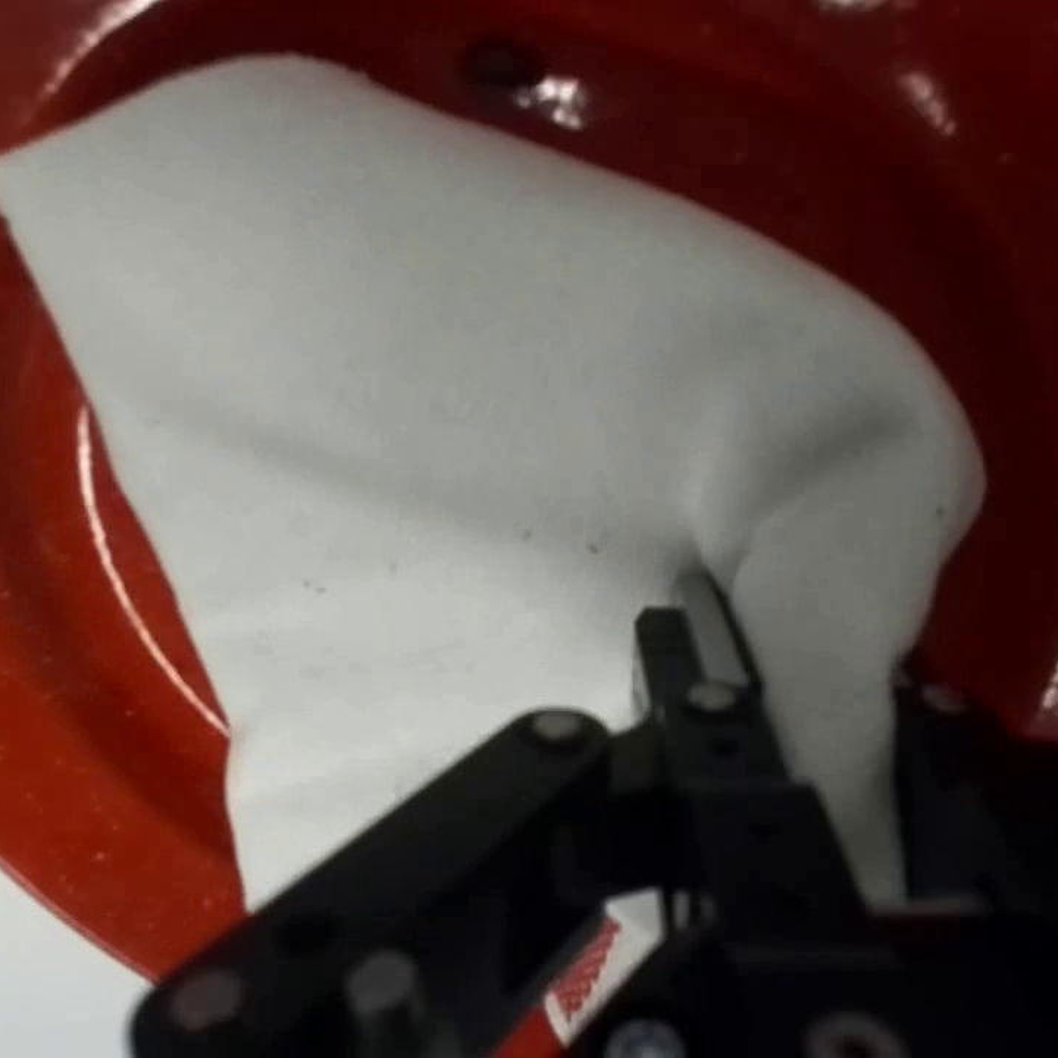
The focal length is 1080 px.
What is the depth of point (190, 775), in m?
0.230
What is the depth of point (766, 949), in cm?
8.1
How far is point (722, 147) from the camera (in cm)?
16.5
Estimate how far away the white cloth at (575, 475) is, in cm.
17.7
